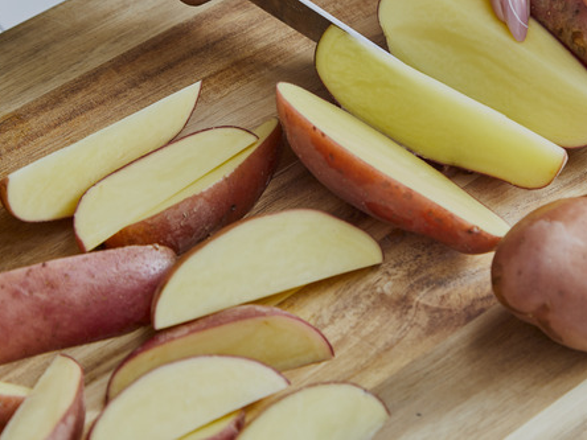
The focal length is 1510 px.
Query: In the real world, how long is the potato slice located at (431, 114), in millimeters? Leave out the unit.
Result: 106
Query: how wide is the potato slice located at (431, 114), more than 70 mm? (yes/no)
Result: no
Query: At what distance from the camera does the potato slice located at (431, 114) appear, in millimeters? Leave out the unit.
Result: 593
